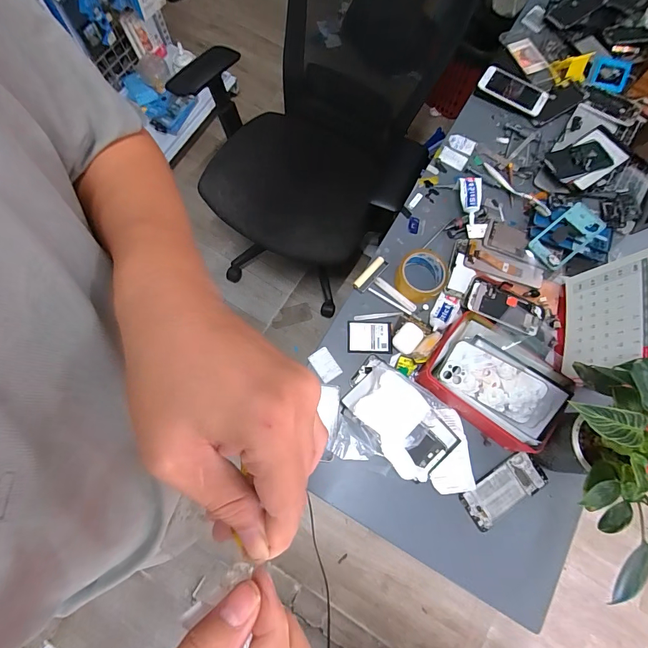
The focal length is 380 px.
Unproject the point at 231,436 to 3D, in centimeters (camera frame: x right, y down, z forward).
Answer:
(-4.0, 4.8, 16.2)

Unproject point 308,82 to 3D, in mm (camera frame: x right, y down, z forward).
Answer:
(-52, -786, 1228)

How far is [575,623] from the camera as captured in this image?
1.26m

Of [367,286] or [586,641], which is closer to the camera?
[367,286]

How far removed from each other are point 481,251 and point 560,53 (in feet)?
1.93

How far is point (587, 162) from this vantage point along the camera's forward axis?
80.3 cm

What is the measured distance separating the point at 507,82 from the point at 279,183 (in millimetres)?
657

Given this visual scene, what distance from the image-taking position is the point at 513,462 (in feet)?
2.20

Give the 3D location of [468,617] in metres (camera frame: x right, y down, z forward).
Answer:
(0.472, 0.957, 1.232)

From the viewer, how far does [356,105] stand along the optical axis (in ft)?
4.12

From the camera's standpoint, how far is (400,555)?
49.77 inches

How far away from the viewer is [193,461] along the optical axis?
0.553 feet

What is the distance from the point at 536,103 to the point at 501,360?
2.107ft

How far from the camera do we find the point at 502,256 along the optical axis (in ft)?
2.49

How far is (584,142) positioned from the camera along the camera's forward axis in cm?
84.1

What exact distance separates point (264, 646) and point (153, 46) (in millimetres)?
1973

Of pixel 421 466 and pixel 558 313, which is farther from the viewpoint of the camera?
pixel 558 313

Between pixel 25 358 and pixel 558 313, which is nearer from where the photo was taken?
pixel 25 358

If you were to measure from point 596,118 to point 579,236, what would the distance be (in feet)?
1.02

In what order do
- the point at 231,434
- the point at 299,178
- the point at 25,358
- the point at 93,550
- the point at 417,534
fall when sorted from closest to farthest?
the point at 231,434 < the point at 25,358 < the point at 93,550 < the point at 417,534 < the point at 299,178

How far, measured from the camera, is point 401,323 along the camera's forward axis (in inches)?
28.81

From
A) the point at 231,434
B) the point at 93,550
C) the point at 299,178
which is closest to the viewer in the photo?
the point at 231,434

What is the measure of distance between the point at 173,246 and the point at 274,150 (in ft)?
3.67
